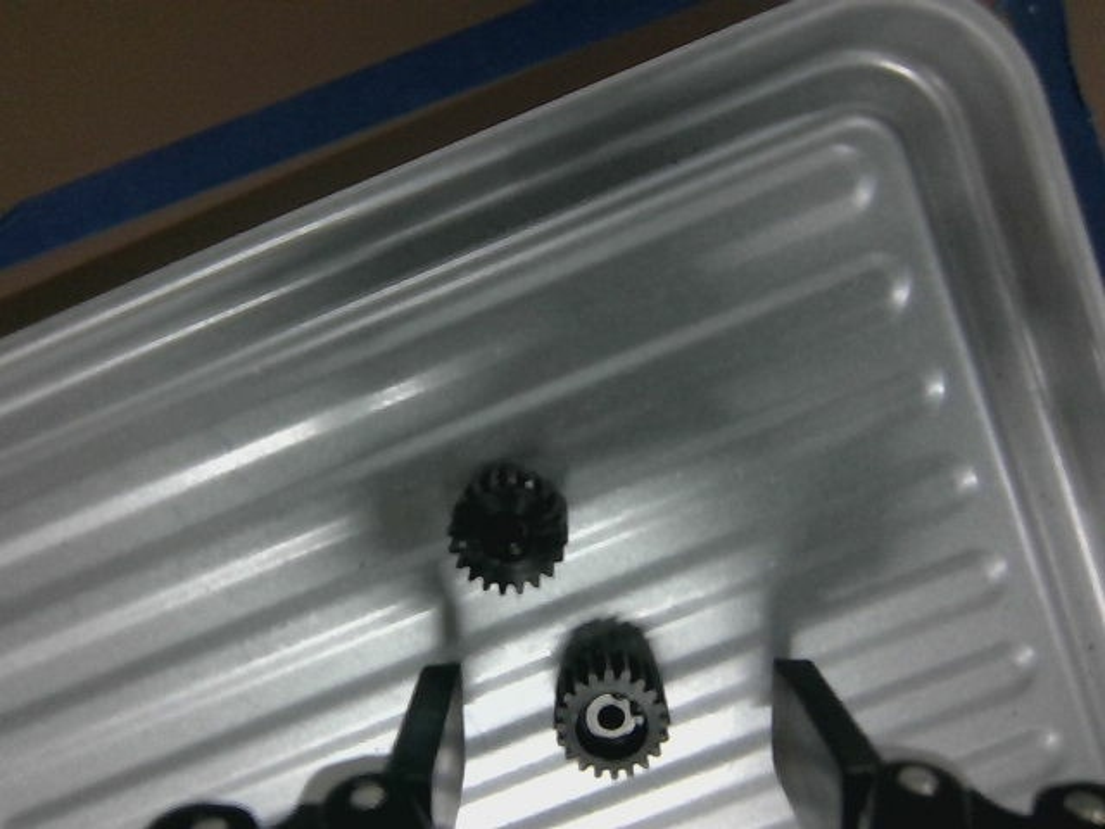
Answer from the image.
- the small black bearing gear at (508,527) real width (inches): 0.8
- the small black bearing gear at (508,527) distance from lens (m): 0.142
